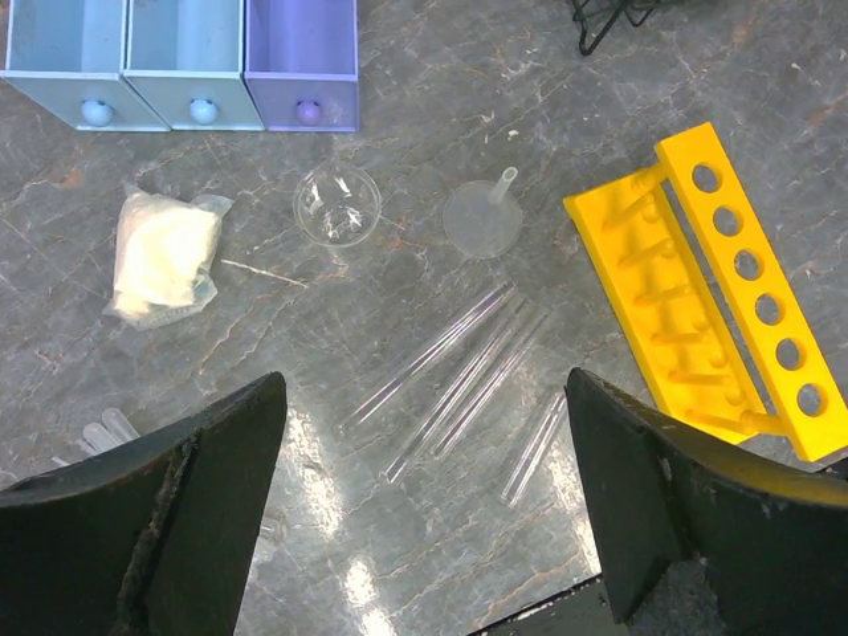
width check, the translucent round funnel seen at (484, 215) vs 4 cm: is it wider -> Yes.
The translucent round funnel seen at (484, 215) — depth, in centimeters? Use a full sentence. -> In this image, the depth of the translucent round funnel seen at (484, 215) is roughly 42.1 cm.
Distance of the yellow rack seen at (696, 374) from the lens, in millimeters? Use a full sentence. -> The yellow rack seen at (696, 374) appears at a camera distance of 392 mm.
